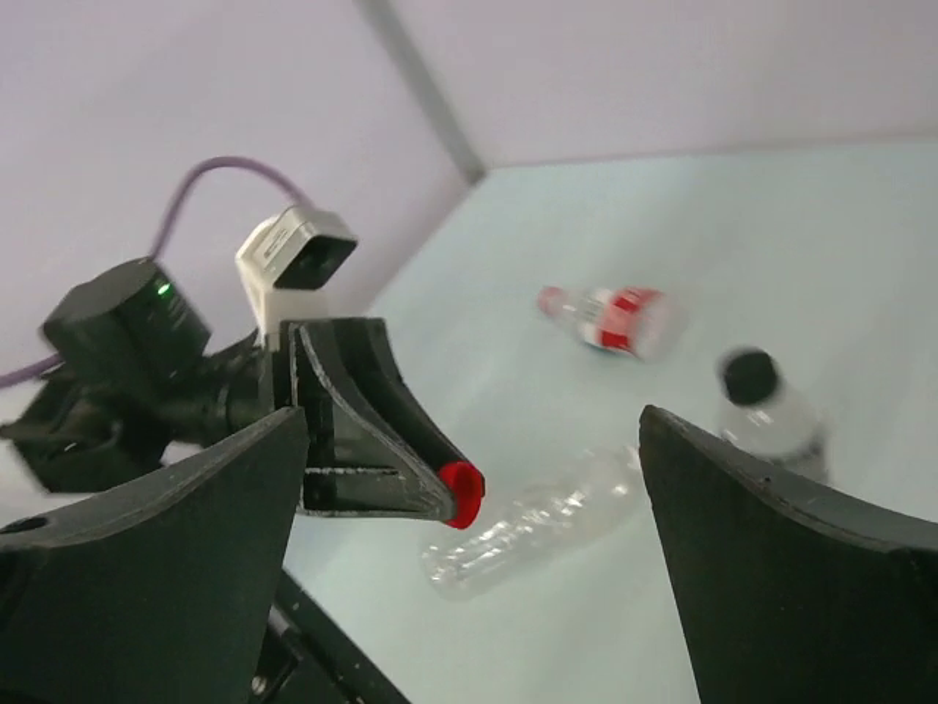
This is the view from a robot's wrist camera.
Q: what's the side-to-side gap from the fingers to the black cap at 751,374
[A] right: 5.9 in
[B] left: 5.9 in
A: A
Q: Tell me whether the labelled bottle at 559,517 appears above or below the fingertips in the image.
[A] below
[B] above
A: A
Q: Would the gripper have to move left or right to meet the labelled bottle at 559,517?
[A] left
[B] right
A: B
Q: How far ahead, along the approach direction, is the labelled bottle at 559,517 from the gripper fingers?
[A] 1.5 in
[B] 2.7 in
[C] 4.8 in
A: C
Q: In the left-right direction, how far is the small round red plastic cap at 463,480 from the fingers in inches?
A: Left: 0.2 in
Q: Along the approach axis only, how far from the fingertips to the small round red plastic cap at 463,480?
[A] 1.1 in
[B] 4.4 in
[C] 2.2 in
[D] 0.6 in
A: C
